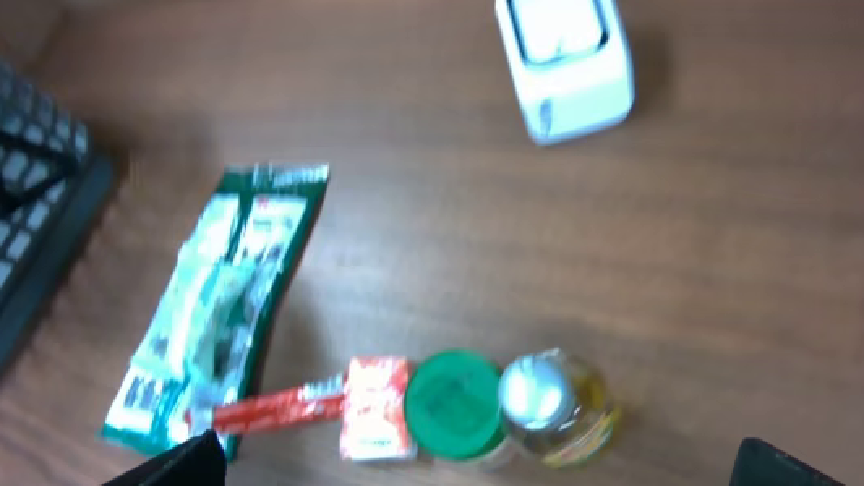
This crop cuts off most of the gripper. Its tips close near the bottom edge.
<question>How far laterally do the gripper fingers have to travel to be aligned with the orange-red snack packet at (376, 436)? Reply in plain English.</question>
<answer>Close to 0.075 metres left.</answer>
<question>How much reach is still needed along the approach axis to get level with the bottle at (560, 412)? Reply in plain English.</question>
<answer>Roughly 0.107 metres ahead of the tips.</answer>
<question>For the TCP to reach the white barcode scanner at (568, 52), what translation is needed in the TCP frame? Reply in plain English.</question>
<answer>0.070 metres right, 0.056 metres up and 0.387 metres forward in the gripper frame.</answer>
<question>how far is the orange-red snack packet at (376, 436) in front of gripper along the direction its pointing
Reply in plain English.</question>
<answer>Close to 0.227 metres.</answer>
<question>tcp to the green-lidded jar at (453, 409) along the approach axis, how far
Reply in plain English.</question>
<answer>0.182 metres forward.</answer>
<question>Which way is the bottle at (560, 412) from the fingertips, left or right, and how far? Reply in plain English.</question>
<answer>For the bottle at (560, 412): 0.034 metres right.</answer>
<question>The green-lidded jar at (453, 409), left of the hand or right of it? Reply in plain English.</question>
<answer>The green-lidded jar at (453, 409)? left.</answer>
